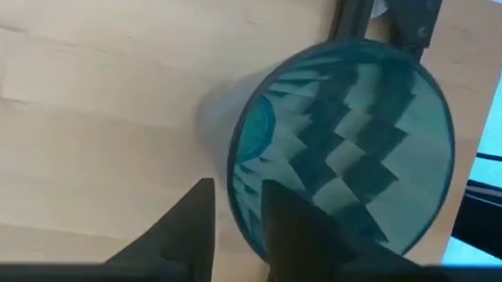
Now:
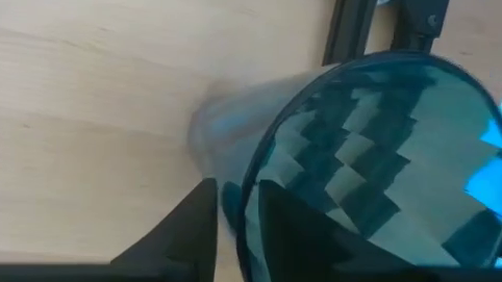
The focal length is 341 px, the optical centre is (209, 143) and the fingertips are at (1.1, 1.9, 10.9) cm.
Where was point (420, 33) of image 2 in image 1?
[411, 44]
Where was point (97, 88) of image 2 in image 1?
[120, 88]
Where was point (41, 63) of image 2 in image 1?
[74, 66]
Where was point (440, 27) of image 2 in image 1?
[428, 38]
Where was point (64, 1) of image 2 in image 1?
[94, 12]
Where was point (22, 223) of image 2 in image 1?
[51, 204]
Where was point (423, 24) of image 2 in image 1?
[413, 35]
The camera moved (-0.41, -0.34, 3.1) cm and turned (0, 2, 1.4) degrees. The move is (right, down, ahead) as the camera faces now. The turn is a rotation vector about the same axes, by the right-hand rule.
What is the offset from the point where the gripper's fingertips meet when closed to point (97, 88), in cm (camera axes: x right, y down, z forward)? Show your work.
In image 1: (120, 88)
Lens distortion: small
Corrected for the turn = (120, 88) rotated by (0, -2, -1.4) degrees = (106, 90)
Shift in x = 106 - 97 = 9 px, too small to triangulate
Depth ≈ 22.0 cm
Right of the camera = (x - centre x) * depth / focal length = (97 - 209) * 22.0 / 341 = -7.2 cm
Down from the camera = (y - centre y) * depth / focal length = (88 - 143) * 22.0 / 341 = -3.5 cm
From the fingertips = (right, down, depth) - fingertips = (-7.2, -3.5, 22.0) - (1.1, 1.9, 10.9) = (-8.3, -5.4, 11.1) cm
Between the fingers? no
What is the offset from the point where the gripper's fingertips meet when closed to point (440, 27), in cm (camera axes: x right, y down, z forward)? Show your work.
In image 1: (428, 38)
Lens distortion: small
Corrected for the turn = (428, 38) rotated by (0, -2, -1.4) degrees = (409, 35)
Shift in x = 409 - 440 = -31 px
Pixels from centre = 409 - 209 = 200 px
Depth = (focal length * move right - pixels from centre * move ahead) / shift = (341 * (-0.41) - 200 * 3.1) / (-31) = (-139.81 - 620) / (-31) = -759.81 / (-31) = 24.5 cm
Right of the camera ≈ 16.8 cm
Down from the camera ≈ -8.4 cm
From the fingertips = (right, down, depth) - fingertips = (16.8, -8.4, 24.5) - (1.1, 1.9, 10.9) = (15.7, -10.3, 13.6) cm
Between the fingers? no
